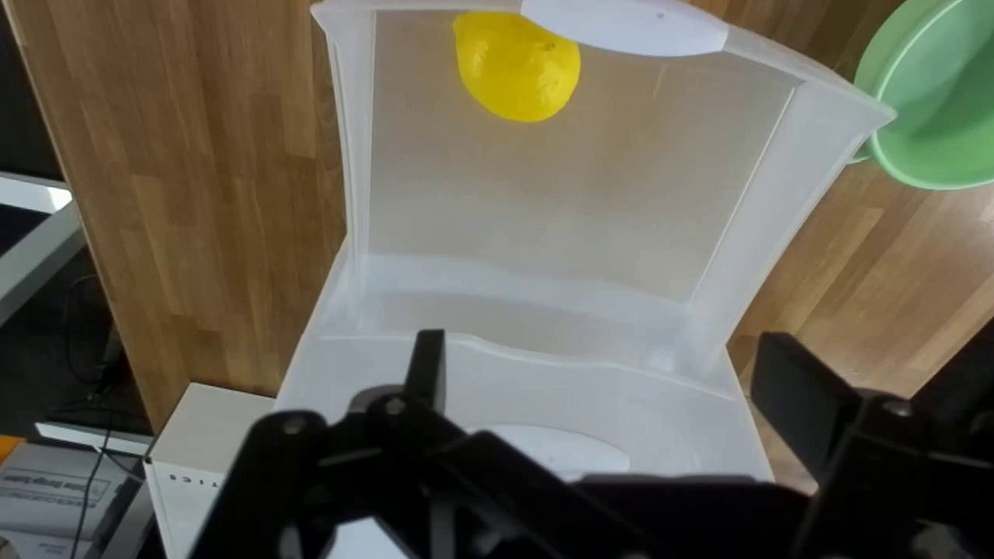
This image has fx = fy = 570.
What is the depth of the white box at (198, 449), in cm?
65.7
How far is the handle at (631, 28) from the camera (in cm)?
23.0
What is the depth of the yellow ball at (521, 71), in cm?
26.5
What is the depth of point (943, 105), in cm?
44.9
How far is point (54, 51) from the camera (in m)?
0.454
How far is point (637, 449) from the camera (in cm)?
28.1
